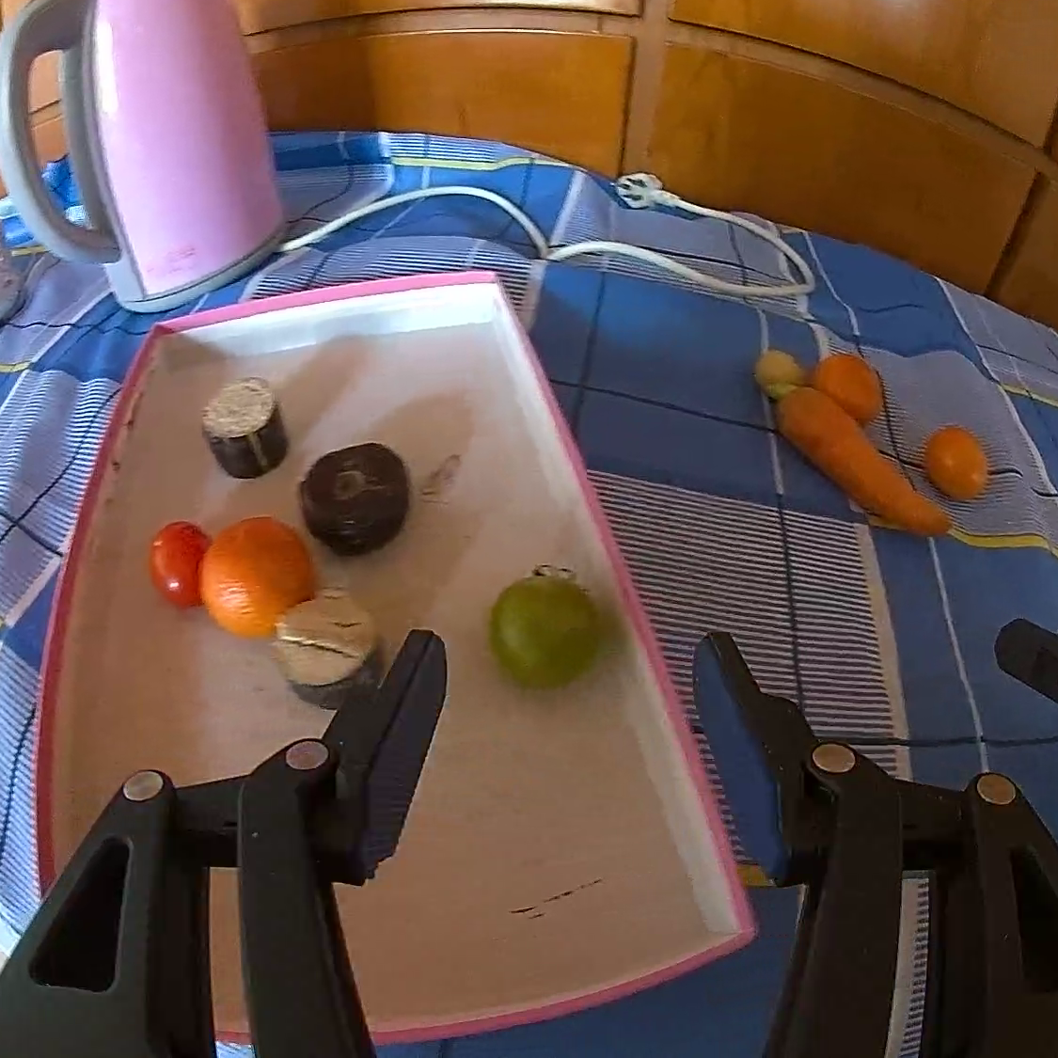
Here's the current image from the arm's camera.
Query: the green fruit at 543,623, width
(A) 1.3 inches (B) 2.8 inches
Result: A
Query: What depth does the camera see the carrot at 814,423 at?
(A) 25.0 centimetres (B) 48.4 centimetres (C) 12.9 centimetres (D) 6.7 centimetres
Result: A
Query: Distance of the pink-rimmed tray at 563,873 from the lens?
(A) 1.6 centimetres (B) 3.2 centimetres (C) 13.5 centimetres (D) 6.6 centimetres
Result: C
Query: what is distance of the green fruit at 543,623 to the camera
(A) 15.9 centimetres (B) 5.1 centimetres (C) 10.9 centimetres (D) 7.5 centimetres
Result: A
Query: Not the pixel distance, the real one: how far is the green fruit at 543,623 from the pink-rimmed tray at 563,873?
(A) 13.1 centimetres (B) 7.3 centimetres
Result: B
